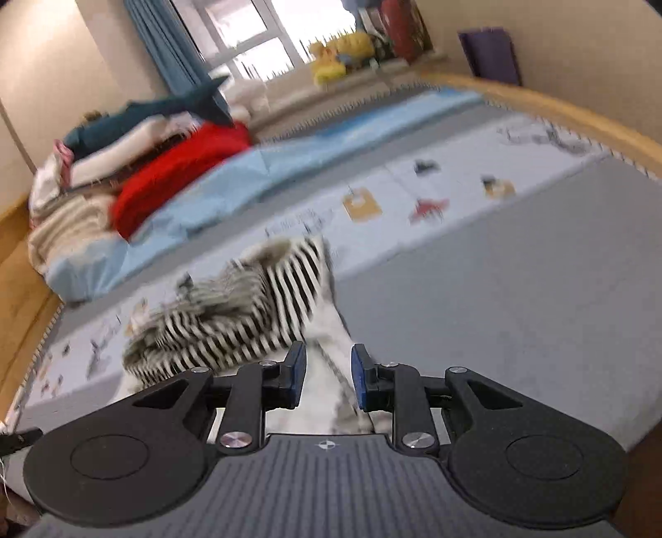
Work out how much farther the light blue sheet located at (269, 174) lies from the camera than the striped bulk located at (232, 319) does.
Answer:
My estimate is 16.0 inches.
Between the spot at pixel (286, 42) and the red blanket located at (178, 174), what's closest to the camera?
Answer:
The red blanket located at (178, 174) is closer to the camera.
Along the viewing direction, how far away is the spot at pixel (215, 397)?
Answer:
Around 3.2 inches.
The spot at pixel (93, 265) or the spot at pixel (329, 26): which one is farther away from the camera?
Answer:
It would be the spot at pixel (329, 26).
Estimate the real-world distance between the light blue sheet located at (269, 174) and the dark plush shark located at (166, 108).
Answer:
Around 23.0 inches, point to point.
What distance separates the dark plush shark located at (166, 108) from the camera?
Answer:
About 36.8 inches.
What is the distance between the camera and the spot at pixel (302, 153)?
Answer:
That's 34.4 inches.
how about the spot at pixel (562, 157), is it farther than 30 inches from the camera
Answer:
no
